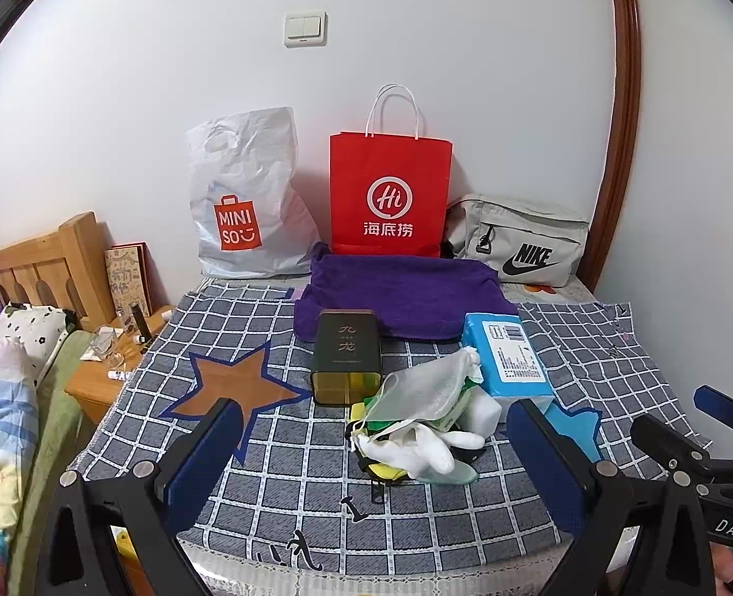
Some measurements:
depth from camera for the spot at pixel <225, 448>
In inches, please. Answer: 3.5 inches.
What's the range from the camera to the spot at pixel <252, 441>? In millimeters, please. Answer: 310 millimeters.
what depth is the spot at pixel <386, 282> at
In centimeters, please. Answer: 60.1 centimeters.
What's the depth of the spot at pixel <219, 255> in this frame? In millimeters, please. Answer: 561 millimeters.
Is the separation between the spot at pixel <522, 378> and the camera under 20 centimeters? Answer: No.
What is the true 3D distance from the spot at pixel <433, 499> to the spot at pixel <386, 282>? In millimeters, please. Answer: 408 millimeters.
